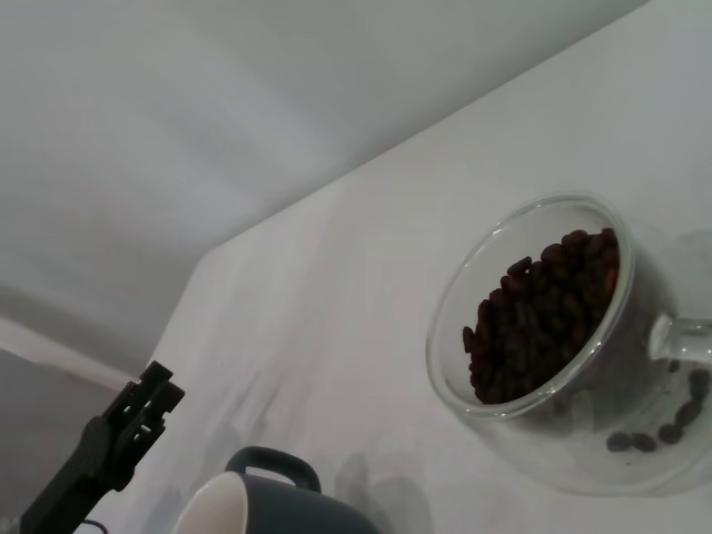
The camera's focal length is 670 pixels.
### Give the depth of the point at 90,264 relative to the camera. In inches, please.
41.5 inches

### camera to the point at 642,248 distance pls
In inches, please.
12.2 inches

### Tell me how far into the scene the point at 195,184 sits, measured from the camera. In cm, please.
76.4 centimeters

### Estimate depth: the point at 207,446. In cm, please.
58.5 centimeters

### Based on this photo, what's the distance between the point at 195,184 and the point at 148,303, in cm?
43.9 centimeters

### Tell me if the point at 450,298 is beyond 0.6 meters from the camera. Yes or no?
No

